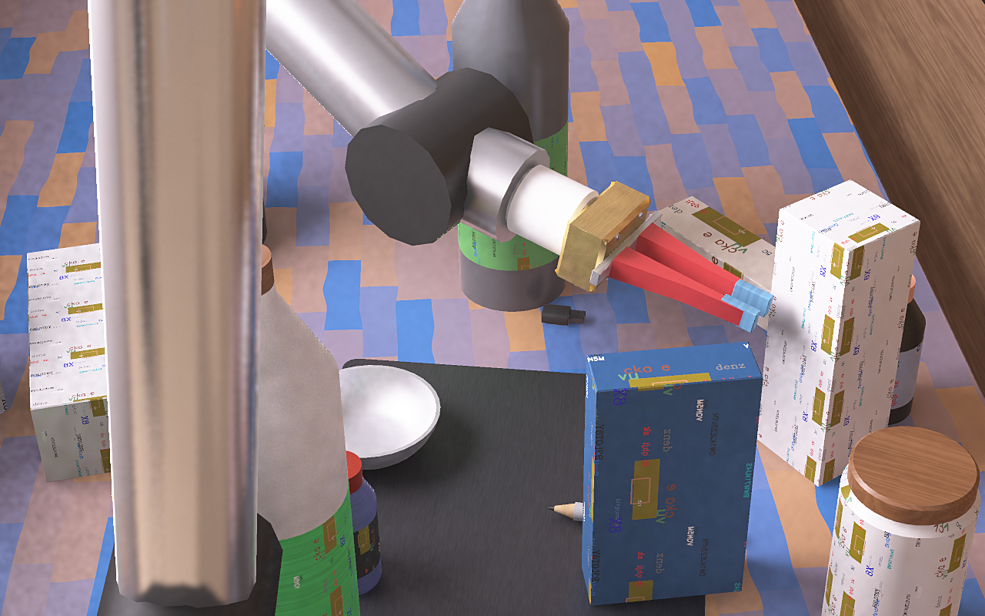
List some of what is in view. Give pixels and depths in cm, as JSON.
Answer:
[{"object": "bowl", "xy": [386, 413], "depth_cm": 122.2}]

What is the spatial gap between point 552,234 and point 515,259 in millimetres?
180

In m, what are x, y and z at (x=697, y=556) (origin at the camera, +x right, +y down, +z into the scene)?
(0.130, 0.158, 1.053)

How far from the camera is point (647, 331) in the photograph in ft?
4.31

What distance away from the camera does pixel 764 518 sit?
113.5 cm

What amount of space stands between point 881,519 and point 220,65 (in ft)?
1.70

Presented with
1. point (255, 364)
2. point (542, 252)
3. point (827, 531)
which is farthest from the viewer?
point (542, 252)

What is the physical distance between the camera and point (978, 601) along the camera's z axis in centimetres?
106.9

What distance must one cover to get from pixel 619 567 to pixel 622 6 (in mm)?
893

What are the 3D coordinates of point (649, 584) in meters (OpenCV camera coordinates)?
(0.101, 0.177, 1.063)

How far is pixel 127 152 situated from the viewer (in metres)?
0.62

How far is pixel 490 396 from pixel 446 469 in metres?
0.09

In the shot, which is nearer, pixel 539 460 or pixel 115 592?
pixel 115 592

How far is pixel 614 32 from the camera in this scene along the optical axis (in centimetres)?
174.3

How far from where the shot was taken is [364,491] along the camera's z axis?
104.8 centimetres

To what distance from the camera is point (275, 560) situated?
82.7cm

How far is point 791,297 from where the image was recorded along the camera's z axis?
111.1 centimetres

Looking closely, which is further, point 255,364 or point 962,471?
point 962,471
